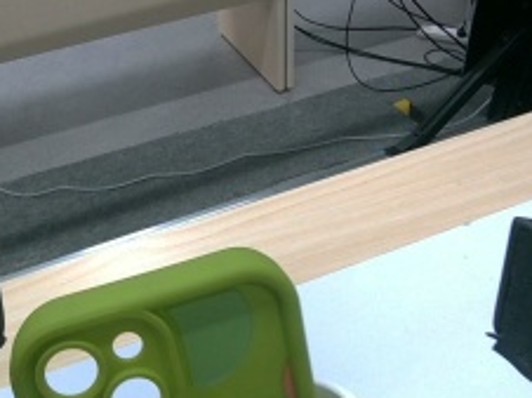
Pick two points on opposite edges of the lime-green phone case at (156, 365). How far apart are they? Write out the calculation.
Real size ≈ 7.6 cm
Opposite edges: (12, 365), (307, 365)
Size in the image = 307 - 12 = 295 px
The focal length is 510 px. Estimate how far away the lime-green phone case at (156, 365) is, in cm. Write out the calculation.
Distance = focal length × real size / size in the image = 510 × 7.6 / 295 = 13.1 cm
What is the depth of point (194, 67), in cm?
194.1
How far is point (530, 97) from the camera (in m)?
1.334
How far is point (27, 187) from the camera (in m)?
1.496
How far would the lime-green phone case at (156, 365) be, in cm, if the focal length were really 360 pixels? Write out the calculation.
Distance = focal length × real size / size in the image = 360 × 7.6 / 295 = 9.3 cm
